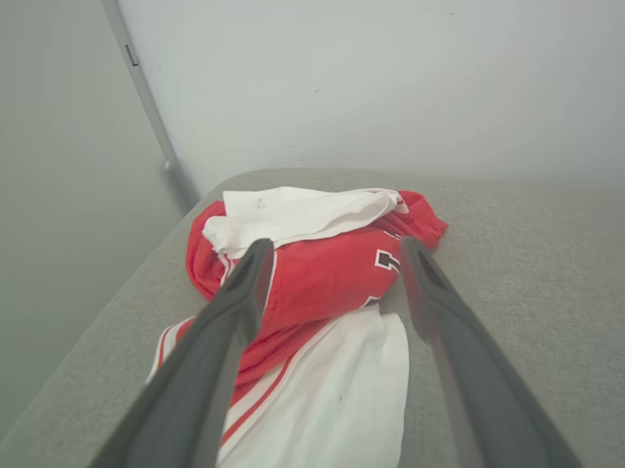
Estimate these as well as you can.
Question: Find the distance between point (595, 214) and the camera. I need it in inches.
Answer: 12.4 inches.

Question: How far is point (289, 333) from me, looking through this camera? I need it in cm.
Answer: 20.7 centimeters.

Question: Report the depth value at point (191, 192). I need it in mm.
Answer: 800 millimeters.

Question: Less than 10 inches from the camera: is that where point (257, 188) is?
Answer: No.

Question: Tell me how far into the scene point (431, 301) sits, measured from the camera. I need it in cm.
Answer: 7.6 centimeters.

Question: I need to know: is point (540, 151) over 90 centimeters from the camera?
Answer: No.

